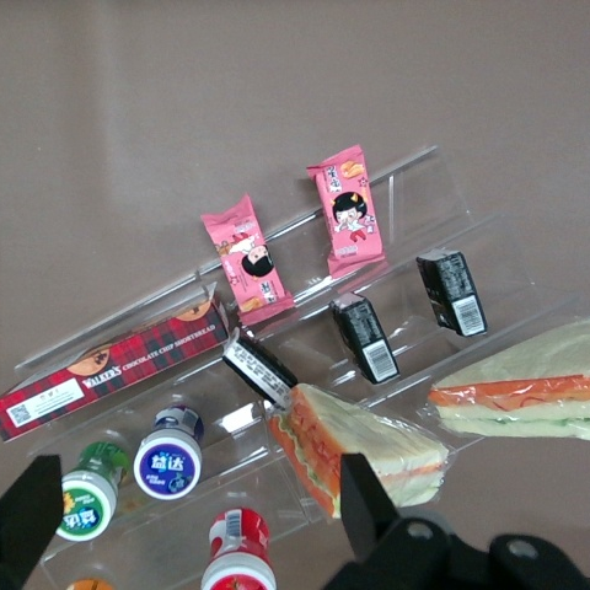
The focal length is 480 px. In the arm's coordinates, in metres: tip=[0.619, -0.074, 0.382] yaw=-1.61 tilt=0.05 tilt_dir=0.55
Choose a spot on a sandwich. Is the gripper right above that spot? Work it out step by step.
Sandwich: at (537, 393)
Spot straight below the gripper: (234, 327)
Gap right in the picture ≈ 0.219 m
Gap up in the picture ≈ -0.038 m
Picture right, in the arm's axes = (cos(yaw), sin(yaw)) = (cos(-1.61), sin(-1.61)) = (-0.039, -0.999)
Picture up, in the arm's axes = (-sin(yaw), cos(yaw)) = (0.999, -0.039)
Move = gap right * picture right + gap up * picture up = 0.219 * (-0.039, -0.999) + (-0.038) * (0.999, -0.039) = (-0.047, -0.217) m
New position = tip + move = (0.619, -0.074) + (-0.047, -0.217) = (0.572, -0.291) m
Length of the move = sqrt((-0.047)^2 + (-0.217)^2) = 0.222 m
Lined up (within 0.02 m)? 0.222 >= 0.02, so no
